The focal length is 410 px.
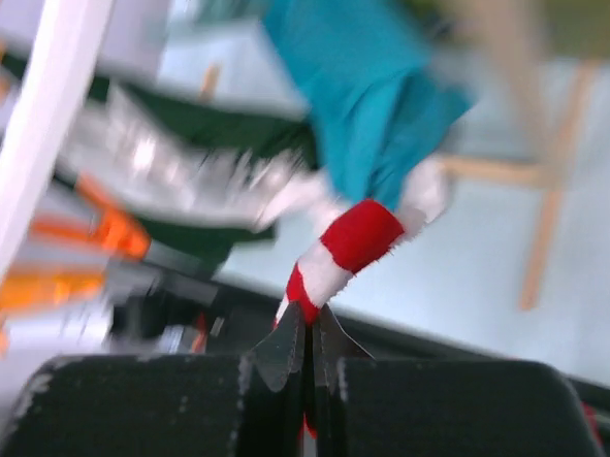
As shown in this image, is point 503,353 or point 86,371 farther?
point 503,353

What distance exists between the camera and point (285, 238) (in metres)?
0.591

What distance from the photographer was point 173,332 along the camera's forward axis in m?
0.629

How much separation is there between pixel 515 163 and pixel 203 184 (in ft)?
1.172

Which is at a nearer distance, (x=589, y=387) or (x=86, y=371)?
(x=86, y=371)

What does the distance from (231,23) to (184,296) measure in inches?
17.24

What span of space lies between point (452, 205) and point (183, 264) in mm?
431

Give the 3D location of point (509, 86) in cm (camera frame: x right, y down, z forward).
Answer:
(12.4, -8.7, 24.4)

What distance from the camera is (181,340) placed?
25.23 inches

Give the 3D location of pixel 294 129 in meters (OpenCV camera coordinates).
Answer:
(-0.013, -0.118, 0.481)

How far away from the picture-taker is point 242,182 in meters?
0.509

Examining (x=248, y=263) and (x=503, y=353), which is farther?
(x=248, y=263)

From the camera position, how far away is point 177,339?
63.3cm

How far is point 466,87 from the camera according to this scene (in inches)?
18.35

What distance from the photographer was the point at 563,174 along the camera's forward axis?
0.422 meters

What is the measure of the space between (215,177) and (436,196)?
265 mm

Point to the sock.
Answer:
(344, 248)

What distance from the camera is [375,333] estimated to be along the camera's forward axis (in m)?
0.520
